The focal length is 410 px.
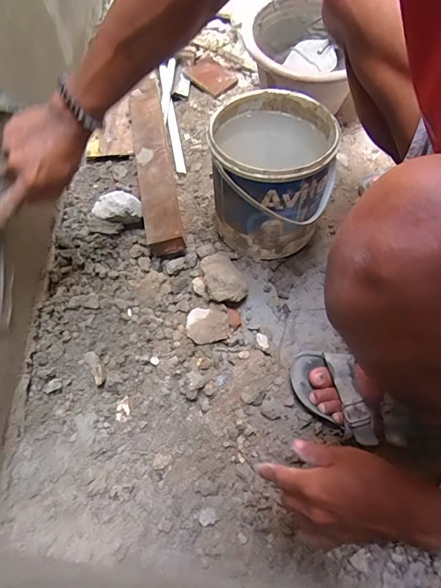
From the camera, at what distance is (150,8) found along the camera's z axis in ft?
1.214

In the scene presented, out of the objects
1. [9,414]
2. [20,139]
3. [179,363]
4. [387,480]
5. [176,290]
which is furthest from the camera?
[176,290]

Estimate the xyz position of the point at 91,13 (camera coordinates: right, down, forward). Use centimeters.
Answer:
(-28.0, -60.7, 88.7)

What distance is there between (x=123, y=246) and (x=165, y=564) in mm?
454

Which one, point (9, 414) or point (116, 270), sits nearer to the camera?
point (9, 414)

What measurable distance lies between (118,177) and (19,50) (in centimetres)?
23.7

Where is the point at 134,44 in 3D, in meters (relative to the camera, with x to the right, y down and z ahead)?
(-0.083, -0.241, 0.395)

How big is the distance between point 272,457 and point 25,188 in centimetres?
44.6

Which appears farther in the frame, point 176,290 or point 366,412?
point 176,290

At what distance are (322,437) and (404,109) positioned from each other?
41.9 cm

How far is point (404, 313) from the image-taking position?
221 mm

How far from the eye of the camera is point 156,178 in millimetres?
691

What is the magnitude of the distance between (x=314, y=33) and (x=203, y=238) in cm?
48.3

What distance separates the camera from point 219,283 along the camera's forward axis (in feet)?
1.987

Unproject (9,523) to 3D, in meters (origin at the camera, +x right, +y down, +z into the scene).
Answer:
(-0.245, 0.266, 0.474)

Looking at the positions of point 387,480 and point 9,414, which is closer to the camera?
point 387,480

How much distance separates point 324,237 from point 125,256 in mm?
340

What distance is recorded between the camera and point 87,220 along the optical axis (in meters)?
0.715

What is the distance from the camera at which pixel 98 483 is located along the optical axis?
52.3cm

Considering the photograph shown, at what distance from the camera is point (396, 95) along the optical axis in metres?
0.473

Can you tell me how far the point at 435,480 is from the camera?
524mm

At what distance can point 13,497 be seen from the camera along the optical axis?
493 mm

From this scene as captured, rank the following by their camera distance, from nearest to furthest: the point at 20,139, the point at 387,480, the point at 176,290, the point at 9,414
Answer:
the point at 387,480
the point at 20,139
the point at 9,414
the point at 176,290
